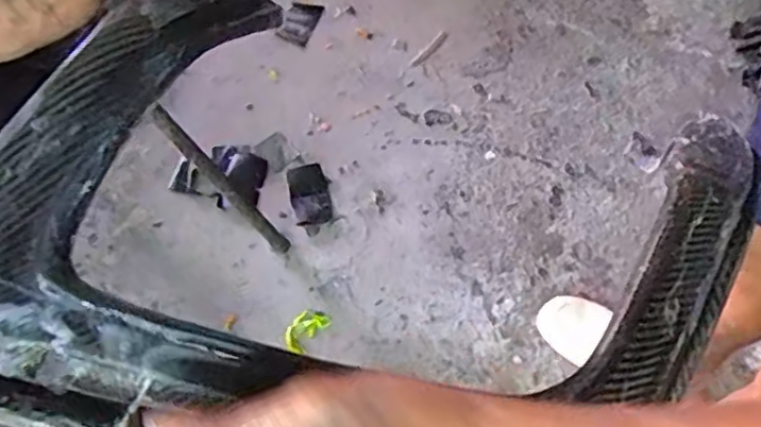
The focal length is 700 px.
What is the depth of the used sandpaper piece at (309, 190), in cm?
128.8
